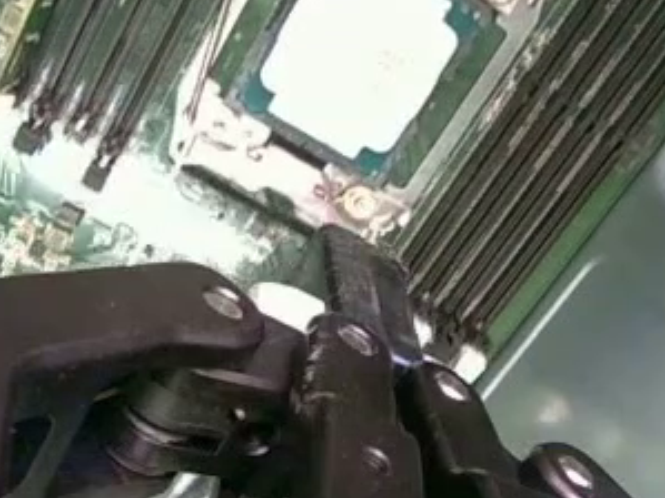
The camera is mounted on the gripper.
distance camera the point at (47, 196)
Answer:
26.4 cm
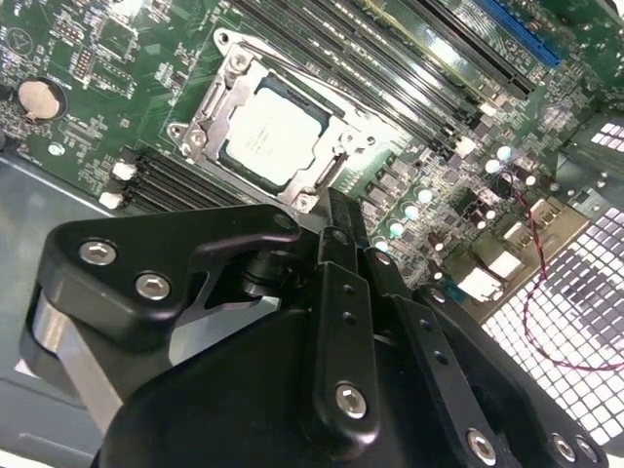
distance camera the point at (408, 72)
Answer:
20.5 cm
